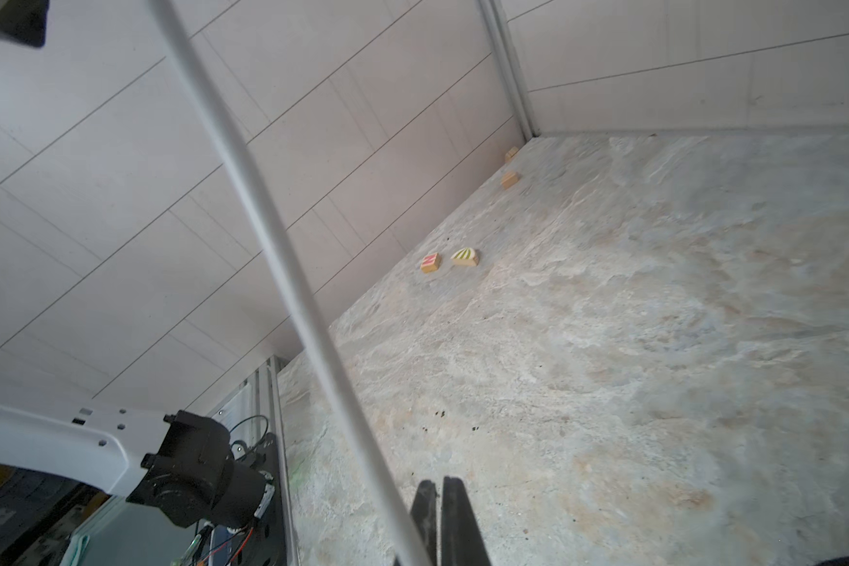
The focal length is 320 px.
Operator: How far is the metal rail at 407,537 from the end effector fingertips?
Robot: roughly 0.024 meters
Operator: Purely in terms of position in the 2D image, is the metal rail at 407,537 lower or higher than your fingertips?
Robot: lower
